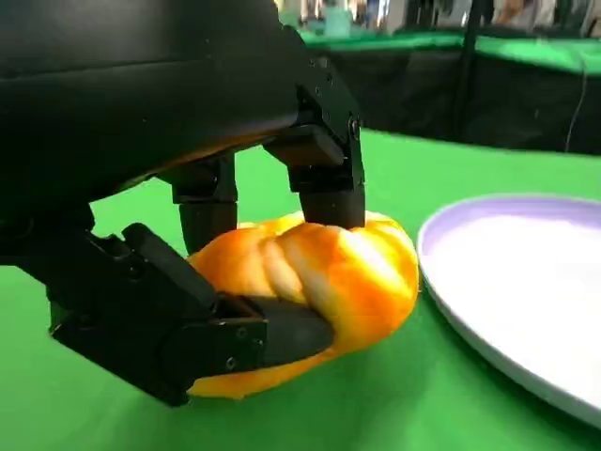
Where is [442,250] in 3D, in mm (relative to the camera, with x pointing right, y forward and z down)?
(85, 230, 15)

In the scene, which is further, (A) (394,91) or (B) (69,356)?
(A) (394,91)

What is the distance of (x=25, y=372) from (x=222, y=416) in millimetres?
96

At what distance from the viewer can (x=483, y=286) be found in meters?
0.211

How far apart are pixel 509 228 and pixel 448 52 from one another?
730 mm

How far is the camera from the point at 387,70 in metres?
0.915

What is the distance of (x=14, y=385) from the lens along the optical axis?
0.523 ft

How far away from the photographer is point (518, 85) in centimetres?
80.7

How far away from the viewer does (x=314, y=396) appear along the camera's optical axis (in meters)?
0.153

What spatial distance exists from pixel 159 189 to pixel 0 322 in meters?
0.196

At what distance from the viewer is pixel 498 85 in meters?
0.826

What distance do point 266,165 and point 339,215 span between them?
1.002 ft

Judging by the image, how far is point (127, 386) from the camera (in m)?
0.159

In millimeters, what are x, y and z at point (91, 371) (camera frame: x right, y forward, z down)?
(-97, 165, 66)

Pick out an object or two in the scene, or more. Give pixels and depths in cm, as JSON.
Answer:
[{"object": "bread", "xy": [310, 283], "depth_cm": 11.6}]

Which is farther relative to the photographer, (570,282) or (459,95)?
(459,95)

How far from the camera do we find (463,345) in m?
0.176

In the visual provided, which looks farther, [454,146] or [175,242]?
[454,146]
